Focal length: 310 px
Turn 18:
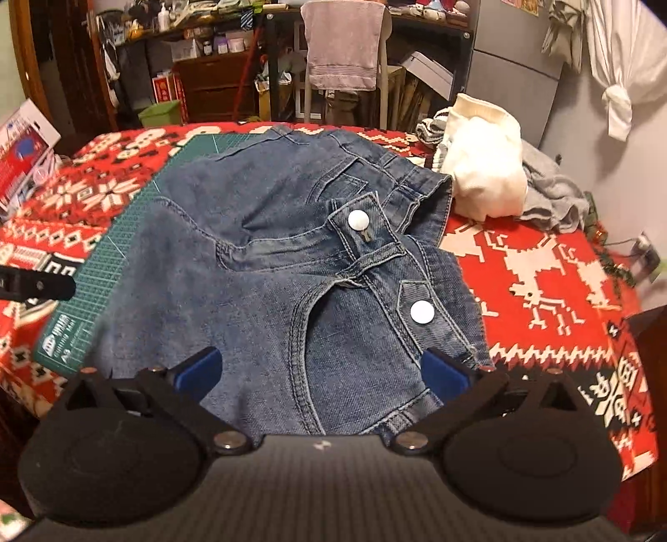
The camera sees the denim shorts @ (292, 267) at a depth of 9.6 inches.
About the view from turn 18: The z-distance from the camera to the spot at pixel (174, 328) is 8.3 inches.
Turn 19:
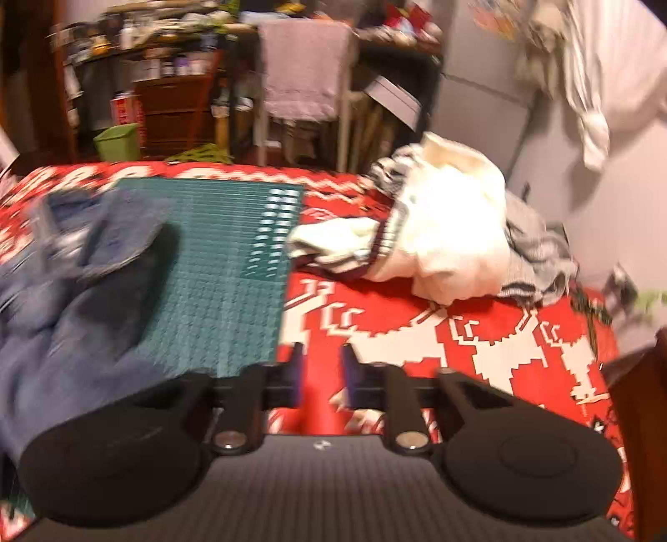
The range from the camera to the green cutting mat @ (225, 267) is 11.2 inches.
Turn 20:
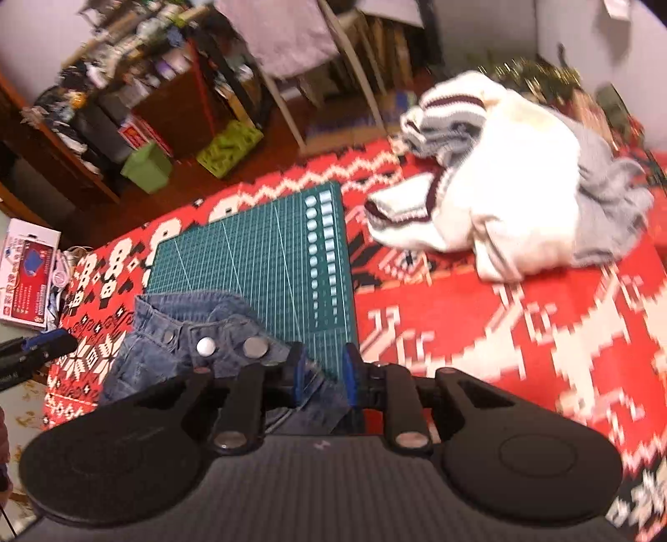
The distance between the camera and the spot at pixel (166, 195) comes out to 59.6 inches.
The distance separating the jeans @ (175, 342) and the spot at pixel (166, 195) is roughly 58.1 inches.
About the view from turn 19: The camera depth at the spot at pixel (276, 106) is 38.1 inches.
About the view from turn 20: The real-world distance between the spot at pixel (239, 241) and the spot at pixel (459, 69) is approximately 51.9 inches.
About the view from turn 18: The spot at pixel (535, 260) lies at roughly 11.5 inches from the camera.
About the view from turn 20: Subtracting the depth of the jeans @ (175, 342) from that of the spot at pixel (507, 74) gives 22.9 inches.
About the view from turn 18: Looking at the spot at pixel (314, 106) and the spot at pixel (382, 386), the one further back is the spot at pixel (314, 106).
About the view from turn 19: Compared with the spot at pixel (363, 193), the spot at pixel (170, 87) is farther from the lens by 34.7 inches.
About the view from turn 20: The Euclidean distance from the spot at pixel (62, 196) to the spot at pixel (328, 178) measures 118.8 inches.
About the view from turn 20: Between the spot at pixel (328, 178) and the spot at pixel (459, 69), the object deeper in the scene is the spot at pixel (459, 69).
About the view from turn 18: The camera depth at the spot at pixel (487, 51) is 39.0 inches.
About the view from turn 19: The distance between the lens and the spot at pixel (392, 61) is 47.1 inches.
